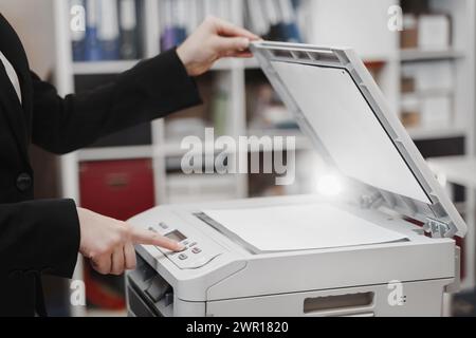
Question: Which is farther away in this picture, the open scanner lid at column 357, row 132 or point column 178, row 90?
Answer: point column 178, row 90

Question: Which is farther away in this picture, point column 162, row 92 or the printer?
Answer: point column 162, row 92

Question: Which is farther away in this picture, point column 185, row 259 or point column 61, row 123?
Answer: point column 61, row 123

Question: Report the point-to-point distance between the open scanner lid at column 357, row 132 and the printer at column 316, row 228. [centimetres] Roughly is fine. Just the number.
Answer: 15

